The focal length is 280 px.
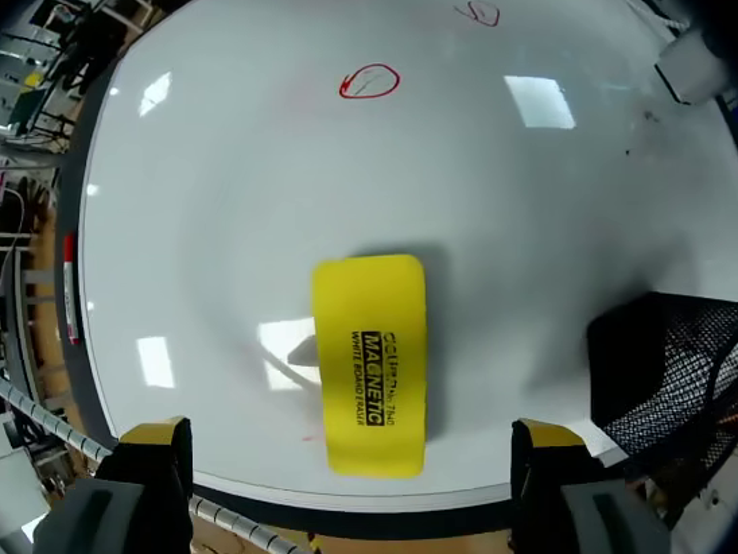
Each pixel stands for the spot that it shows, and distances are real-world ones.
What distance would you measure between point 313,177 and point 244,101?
9.1cm

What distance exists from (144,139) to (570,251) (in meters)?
0.34

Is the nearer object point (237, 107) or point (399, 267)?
point (399, 267)

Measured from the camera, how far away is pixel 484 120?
0.14 m

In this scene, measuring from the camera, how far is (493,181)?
136mm

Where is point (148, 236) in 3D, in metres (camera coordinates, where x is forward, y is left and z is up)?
(0.174, 0.172, 0.036)

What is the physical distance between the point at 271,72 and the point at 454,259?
182 millimetres

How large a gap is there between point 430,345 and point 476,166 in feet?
0.32

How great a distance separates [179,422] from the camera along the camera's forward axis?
0.238ft

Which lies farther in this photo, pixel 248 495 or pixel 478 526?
pixel 248 495

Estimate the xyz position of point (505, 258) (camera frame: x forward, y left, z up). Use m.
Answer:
(0.135, -0.071, 0.011)

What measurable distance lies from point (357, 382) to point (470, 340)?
2.44 inches

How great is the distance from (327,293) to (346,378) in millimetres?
39

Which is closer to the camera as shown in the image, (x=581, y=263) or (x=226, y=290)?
(x=581, y=263)

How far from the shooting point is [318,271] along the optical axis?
0.12 m

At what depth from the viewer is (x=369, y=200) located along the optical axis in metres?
0.15

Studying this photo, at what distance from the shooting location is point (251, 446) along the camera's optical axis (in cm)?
15.8

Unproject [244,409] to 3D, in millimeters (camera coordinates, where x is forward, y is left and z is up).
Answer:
(158, 81, -85)

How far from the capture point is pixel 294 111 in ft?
0.51

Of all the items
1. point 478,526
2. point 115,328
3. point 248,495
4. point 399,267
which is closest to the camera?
point 399,267

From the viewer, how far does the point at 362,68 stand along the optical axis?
14.8 centimetres

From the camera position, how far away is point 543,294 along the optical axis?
0.430ft

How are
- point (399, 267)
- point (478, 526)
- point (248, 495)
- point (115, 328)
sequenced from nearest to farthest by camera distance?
1. point (399, 267)
2. point (478, 526)
3. point (248, 495)
4. point (115, 328)
